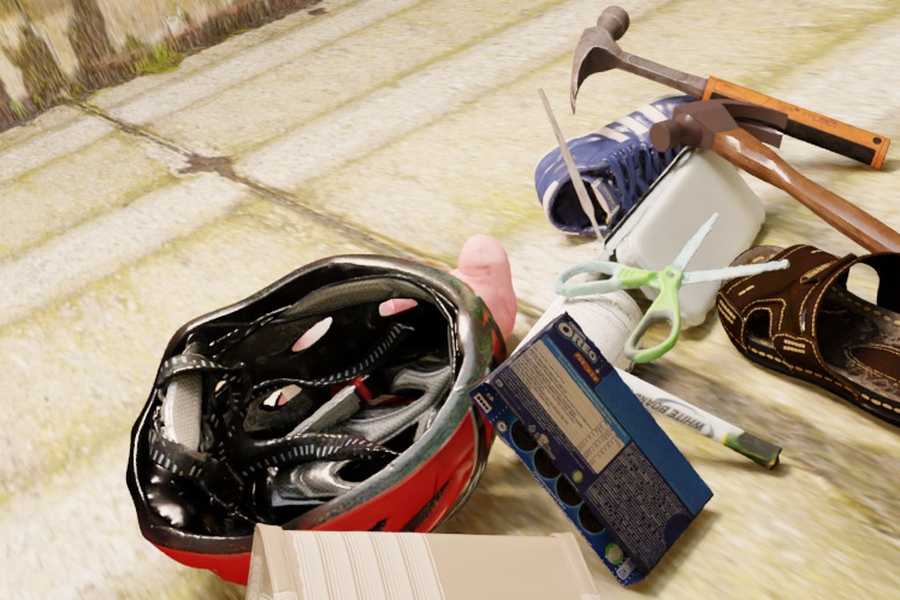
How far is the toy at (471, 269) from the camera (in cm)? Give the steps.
Edges: (300, 336), (515, 323)
Actual size across the line of sight ≈ 17.4 cm
Size in the image = √((515 - 300)² + (336 - 323)²) = 215 px
Focal length ≈ 1100 px
Depth = focal length × actual size / size in the image = 1100 × 17.4 / 215 = 89.0 cm
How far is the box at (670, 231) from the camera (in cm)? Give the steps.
Edges: (720, 157), (626, 264)
Actual size across the line of sight ≈ 12.4 cm
Size in the image = √((720 - 626)² + (264 - 157)²) = 142 px
Depth = focal length × actual size / size in the image = 1100 × 12.4 / 142 = 96.1 cm
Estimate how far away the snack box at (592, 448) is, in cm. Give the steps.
Edges: (516, 349), (674, 543)
Actual size across the line of sight ≈ 15.1 cm
Size in the image = √((674 - 516)² + (543 - 349)²) = 250 px
Depth = focal length × actual size / size in the image = 1100 × 15.1 / 250 = 66.4 cm
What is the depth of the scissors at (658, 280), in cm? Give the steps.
Edges: (634, 361), (781, 259)
Actual size across the line of sight ≈ 13.0 cm
Size in the image = √((781 - 634)² + (361 - 259)²) = 179 px
Depth = focal length × actual size / size in the image = 1100 × 13.0 / 179 = 79.9 cm
